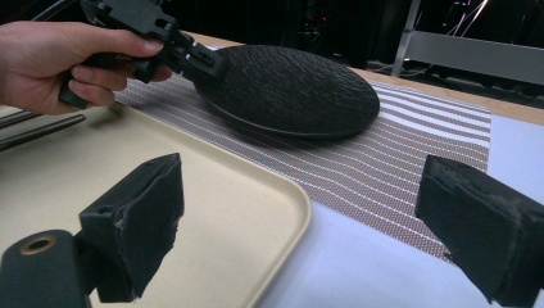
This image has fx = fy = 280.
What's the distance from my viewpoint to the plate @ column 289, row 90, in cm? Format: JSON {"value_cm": 34.3}
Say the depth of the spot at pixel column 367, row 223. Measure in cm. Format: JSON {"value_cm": 19.7}
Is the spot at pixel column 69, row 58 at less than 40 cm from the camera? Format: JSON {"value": true}
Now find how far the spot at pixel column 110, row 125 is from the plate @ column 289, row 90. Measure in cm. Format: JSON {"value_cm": 20.3}
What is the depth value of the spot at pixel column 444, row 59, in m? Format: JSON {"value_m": 1.461}
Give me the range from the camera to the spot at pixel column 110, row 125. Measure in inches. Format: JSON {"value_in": 11.5}
